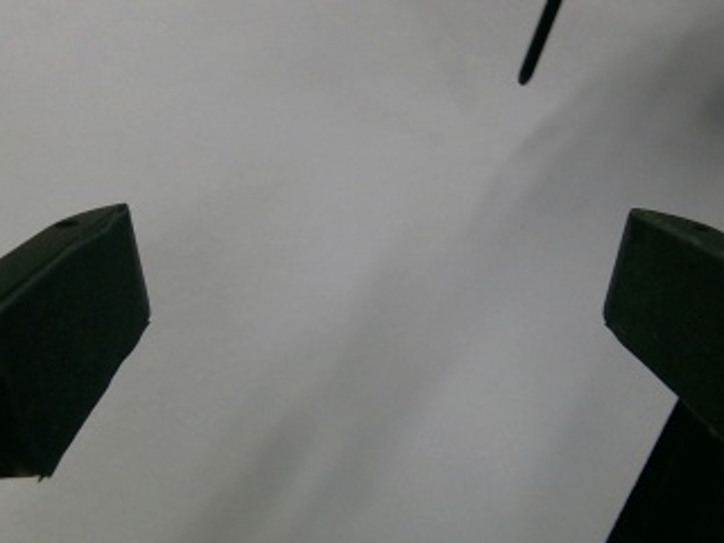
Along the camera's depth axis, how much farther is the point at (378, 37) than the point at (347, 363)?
approx. 4 in
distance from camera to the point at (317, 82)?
approx. 10 in
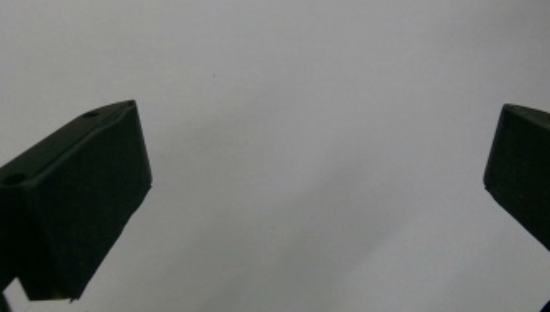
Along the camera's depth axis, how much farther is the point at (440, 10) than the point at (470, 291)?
approx. 4 in
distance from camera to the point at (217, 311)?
approx. 6 in
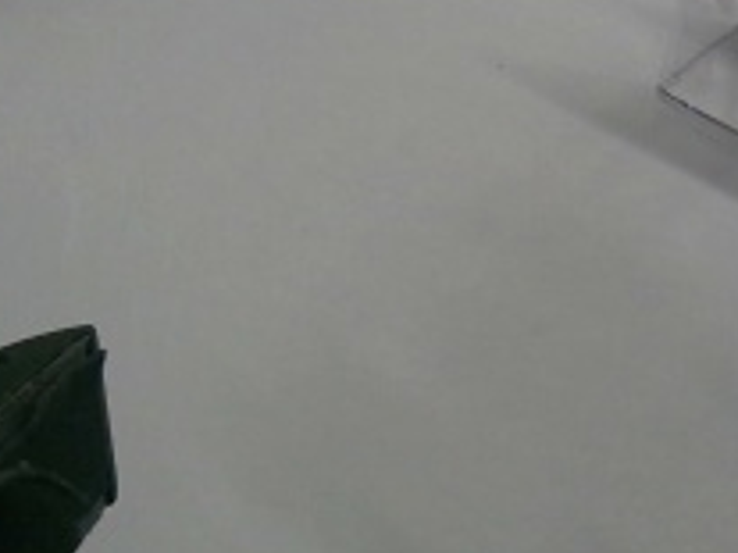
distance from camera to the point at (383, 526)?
approx. 7 in
